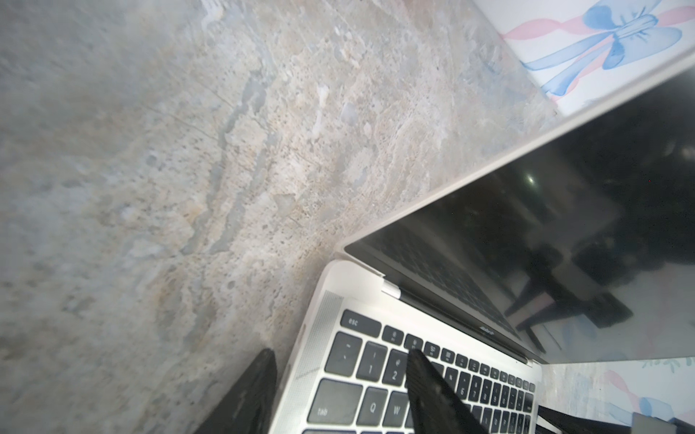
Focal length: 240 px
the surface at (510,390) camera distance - 8.4 inches.
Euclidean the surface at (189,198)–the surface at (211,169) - 0.5 inches.
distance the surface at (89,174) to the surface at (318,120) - 3.2 inches.
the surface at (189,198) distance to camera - 3.3 inches.
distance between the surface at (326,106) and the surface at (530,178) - 3.4 inches.
